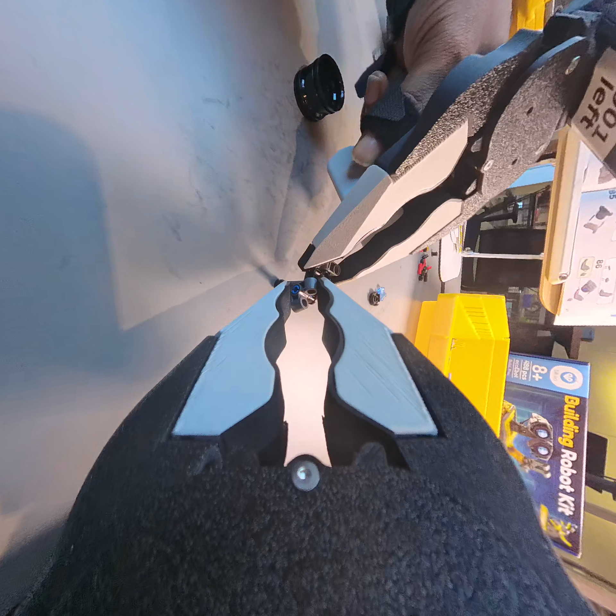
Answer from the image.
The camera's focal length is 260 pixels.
Tell me how far into the scene the spot at pixel 390,418 sits, measured from the camera. Report lengths in inches.
About 2.6 inches
which is nearer, the spot at pixel 586,564 or the spot at pixel 221,71
The spot at pixel 221,71
Order the spot at pixel 564,473 and the spot at pixel 191,159 by distance to the camera: which is closest?
The spot at pixel 191,159
What's the distance from my viewpoint to the spot at pixel 370,117 (inches)?
About 5.3 inches
Checking: how far is the spot at pixel 171,10 from my camera right now (inches)?
About 4.5 inches
what's the real distance the spot at pixel 586,564 to the spot at pixel 370,117
Report lengths in inches.
About 226.8 inches
